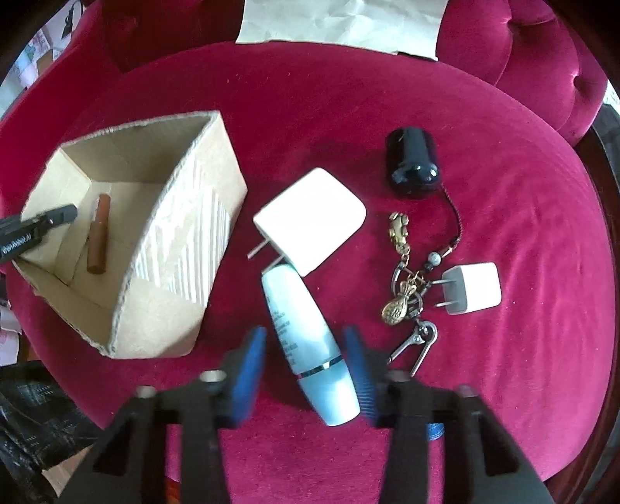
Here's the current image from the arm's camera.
**Which side of the pale blue bottle at x=294, y=306 needs a block so the carabiner can't slide sideways into it, left or right, from the camera's view?
a: right
b: left**
a: right

**After turning this image a quarter turn clockwise, is the small white charger at x=472, y=287 below or above the pale blue bottle at x=294, y=306?
a: below
b: above**
a: below

**Looking at a see-through print of this image from behind, is the small white charger at x=472, y=287 to the left or right of the large white charger at x=310, y=221?
a: right
b: left**
b: left

